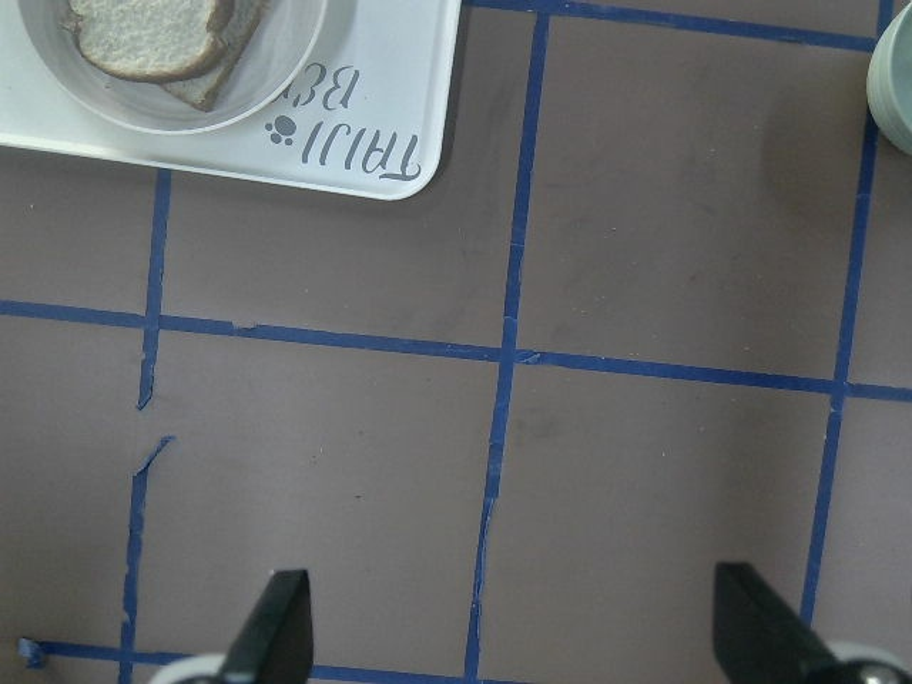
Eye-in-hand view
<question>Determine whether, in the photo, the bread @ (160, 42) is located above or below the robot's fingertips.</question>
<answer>above</answer>
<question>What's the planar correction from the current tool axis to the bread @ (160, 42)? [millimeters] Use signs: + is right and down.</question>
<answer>[-197, -214]</answer>
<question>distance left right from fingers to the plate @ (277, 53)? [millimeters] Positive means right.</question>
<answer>-135</answer>
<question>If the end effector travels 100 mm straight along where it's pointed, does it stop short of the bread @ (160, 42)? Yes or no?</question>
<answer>yes</answer>
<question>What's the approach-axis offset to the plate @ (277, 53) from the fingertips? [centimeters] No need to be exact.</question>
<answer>31</answer>
